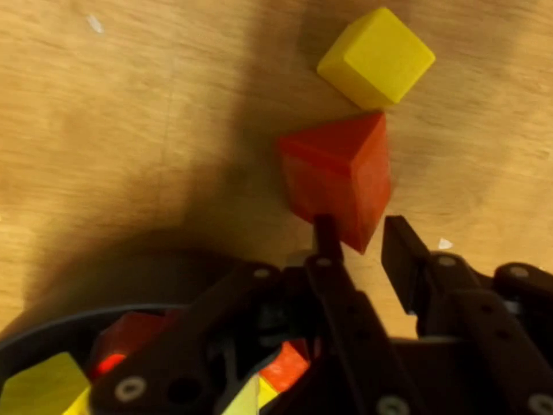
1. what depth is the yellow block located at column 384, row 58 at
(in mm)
Around 139 mm.
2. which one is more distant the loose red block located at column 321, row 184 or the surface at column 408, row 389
I think the loose red block located at column 321, row 184.
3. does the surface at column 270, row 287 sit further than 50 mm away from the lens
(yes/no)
Yes
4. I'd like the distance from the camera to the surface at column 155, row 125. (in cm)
About 17.1 cm from the camera.
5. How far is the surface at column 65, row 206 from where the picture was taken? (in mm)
Somewhere near 186 mm.
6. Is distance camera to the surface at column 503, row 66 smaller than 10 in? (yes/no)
Yes
